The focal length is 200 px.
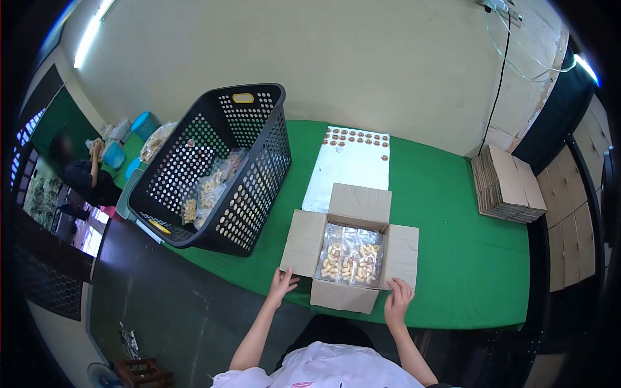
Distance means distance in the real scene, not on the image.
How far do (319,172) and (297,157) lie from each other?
0.129 metres

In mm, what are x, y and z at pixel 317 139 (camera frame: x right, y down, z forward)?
(17, -266, 894)

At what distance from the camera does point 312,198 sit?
2.484 feet

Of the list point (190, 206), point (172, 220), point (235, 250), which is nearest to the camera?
point (235, 250)

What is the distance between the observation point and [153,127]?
4.061 ft

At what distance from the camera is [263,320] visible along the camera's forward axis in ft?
1.358

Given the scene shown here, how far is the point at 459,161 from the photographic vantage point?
80.6 centimetres

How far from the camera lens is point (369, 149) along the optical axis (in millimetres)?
846

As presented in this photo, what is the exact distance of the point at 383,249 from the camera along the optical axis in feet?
1.905

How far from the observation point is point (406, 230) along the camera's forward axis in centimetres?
55.0

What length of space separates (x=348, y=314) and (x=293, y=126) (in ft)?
2.802

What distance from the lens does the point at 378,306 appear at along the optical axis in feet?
1.654

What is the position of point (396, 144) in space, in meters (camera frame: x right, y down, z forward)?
(0.390, -0.249, 0.860)

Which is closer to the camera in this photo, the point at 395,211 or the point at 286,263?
the point at 286,263

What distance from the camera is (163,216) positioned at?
57.7 centimetres

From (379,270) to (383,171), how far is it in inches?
16.28

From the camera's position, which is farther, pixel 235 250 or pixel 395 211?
pixel 395 211

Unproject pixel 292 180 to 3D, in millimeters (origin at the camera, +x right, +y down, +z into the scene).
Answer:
(-85, -65, 802)

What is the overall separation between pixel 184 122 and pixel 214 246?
0.537 m

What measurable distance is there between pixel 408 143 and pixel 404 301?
0.725m

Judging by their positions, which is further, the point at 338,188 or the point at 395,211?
the point at 395,211

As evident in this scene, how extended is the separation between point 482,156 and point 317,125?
0.871 meters

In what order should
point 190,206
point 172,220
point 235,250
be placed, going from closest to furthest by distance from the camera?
point 235,250
point 172,220
point 190,206
